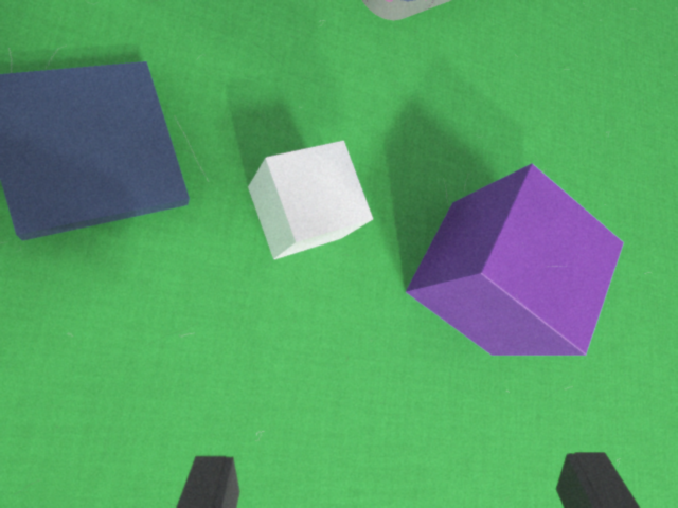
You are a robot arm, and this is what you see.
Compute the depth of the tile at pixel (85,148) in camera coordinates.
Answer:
14.9 centimetres
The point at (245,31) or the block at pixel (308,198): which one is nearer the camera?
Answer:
the block at pixel (308,198)
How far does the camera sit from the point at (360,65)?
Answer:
20.5 centimetres
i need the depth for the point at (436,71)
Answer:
22.0 centimetres
